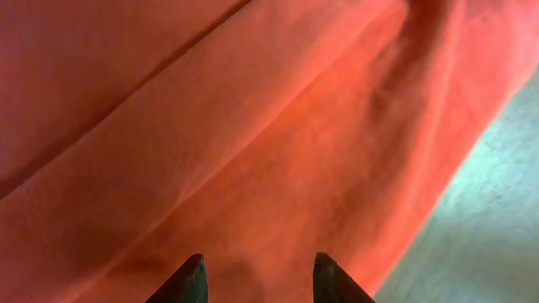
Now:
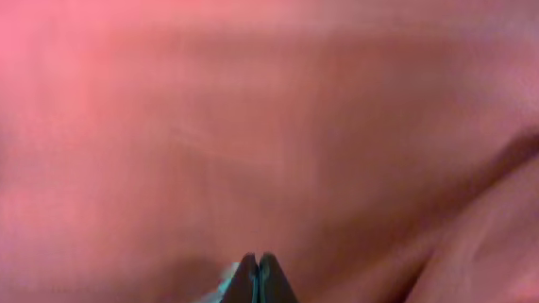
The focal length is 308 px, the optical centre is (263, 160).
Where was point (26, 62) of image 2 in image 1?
out of view
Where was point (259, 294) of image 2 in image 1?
on the gripper
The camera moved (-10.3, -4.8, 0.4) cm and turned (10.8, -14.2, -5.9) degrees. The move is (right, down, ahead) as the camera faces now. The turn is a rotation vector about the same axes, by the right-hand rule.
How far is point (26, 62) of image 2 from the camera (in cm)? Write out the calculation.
In image 1: out of view, so can't triangulate
Depth ≈ 12.7 cm
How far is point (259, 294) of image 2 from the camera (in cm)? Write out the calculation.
In image 1: it moves with the camera, so can't triangulate
Depth ≈ 7.0 cm
